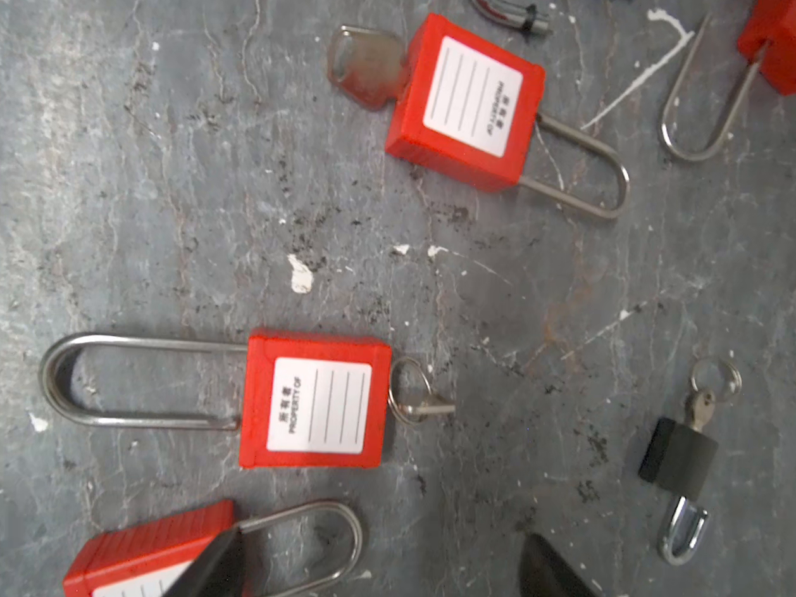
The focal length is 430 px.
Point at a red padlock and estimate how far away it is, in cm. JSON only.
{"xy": [317, 381], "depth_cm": 13.4}
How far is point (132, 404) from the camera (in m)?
0.14
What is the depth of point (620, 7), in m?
0.17
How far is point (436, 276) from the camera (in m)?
0.16
